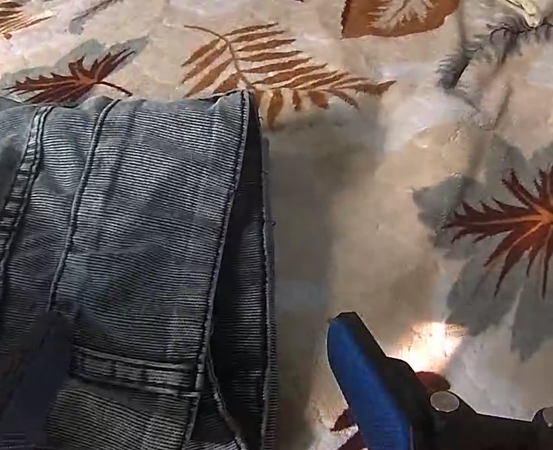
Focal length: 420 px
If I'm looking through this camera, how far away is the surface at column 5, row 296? 15.0 centimetres.
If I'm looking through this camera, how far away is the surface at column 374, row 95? 28.5 centimetres.
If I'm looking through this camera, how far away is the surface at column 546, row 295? 19.9 centimetres.
